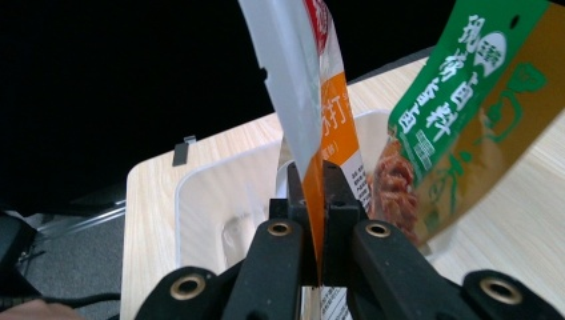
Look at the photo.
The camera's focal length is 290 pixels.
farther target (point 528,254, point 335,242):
point 528,254
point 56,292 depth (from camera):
1022 mm
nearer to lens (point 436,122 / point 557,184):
point 436,122
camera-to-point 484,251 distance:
281 mm
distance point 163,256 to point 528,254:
380 mm
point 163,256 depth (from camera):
340 mm
